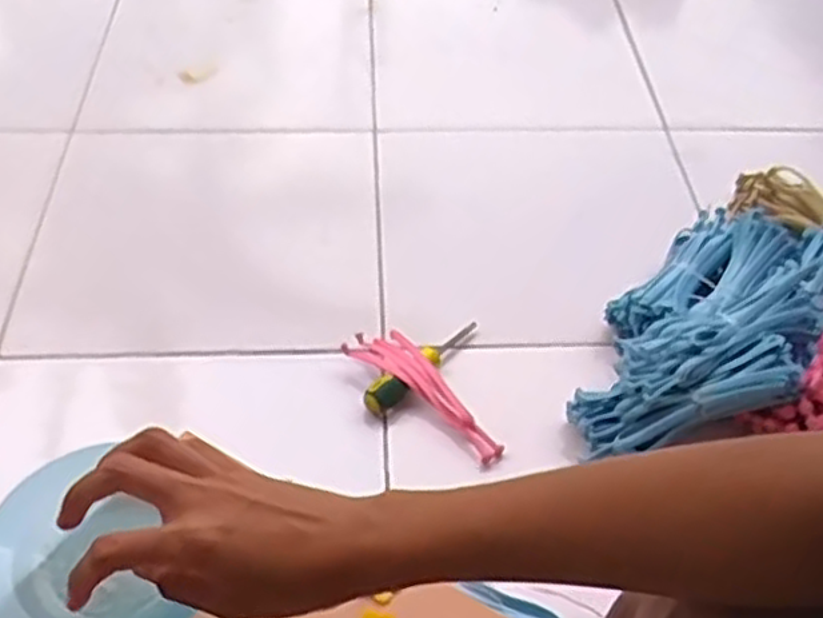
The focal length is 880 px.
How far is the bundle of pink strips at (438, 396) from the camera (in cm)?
87.1
